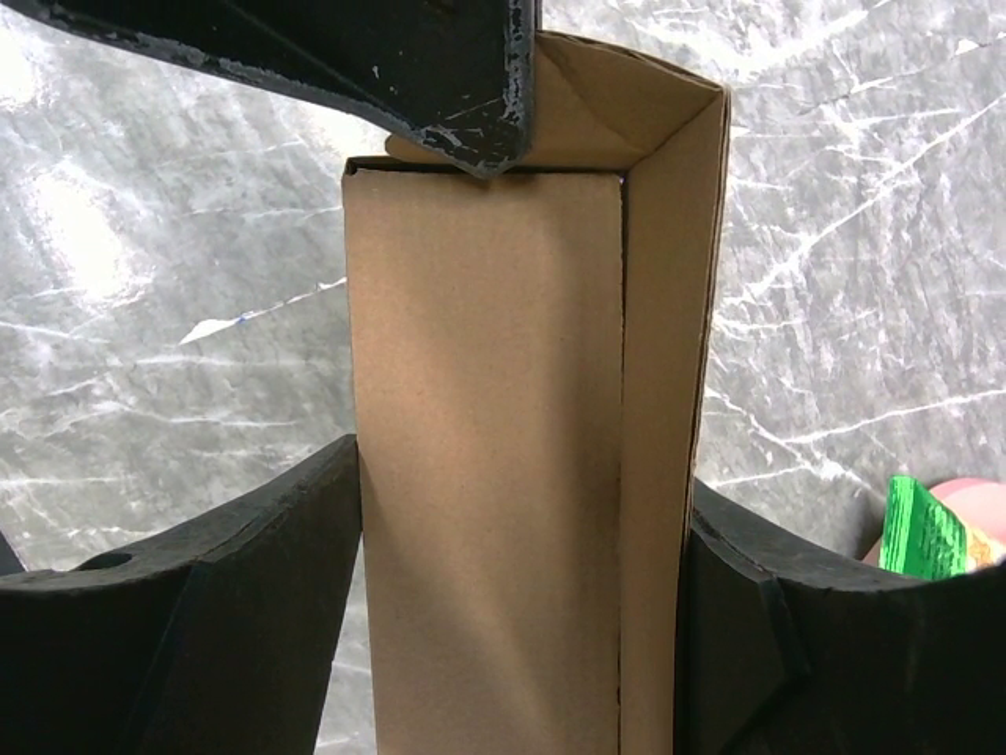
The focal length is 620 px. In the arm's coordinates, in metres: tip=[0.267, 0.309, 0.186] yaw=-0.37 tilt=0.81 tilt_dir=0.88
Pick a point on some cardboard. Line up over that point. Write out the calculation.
Cardboard: at (528, 305)
Going straight down, the gripper lands at: (492, 450)
Error right in the picture ≈ 0.005 m
Error up in the picture ≈ 0.034 m
Picture right, in the arm's axes = (cos(yaw), sin(yaw)) = (cos(-0.37), sin(-0.37)) = (0.932, -0.362)
Picture up, in the arm's axes = (-sin(yaw), cos(yaw)) = (0.362, 0.932)
Move = error right × picture right + error up × picture up = 0.005 × (0.932, -0.362) + 0.034 × (0.362, 0.932) = (0.017, 0.030) m
Target = tip + move = (0.267, 0.309) + (0.017, 0.030) = (0.284, 0.339) m
Distance to move = √(0.017² + 0.030²) = 0.034 m
Lined up before the move (within 0.02 m)? 0.034 ≥ 0.02, so no
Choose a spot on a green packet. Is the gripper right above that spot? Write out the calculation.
Green packet: at (928, 543)
Going straight down, the gripper lands at: (492, 450)
Error right in the picture ≈ 0.307 m
Error up in the picture ≈ -0.111 m
Picture right, in the arm's axes = (cos(yaw), sin(yaw)) = (cos(-0.37), sin(-0.37)) = (0.932, -0.362)
Picture up, in the arm's axes = (-sin(yaw), cos(yaw)) = (0.362, 0.932)
Move = error right × picture right + error up × picture up = 0.307 × (0.932, -0.362) + (-0.111) × (0.362, 0.932) = (0.246, -0.215) m
Target = tip + move = (0.267, 0.309) + (0.246, -0.215) = (0.513, 0.094) m
Distance to move = √(0.246² + (-0.215)²) = 0.327 m
Lined up (within 0.02 m)? 0.327 ≥ 0.02, so no
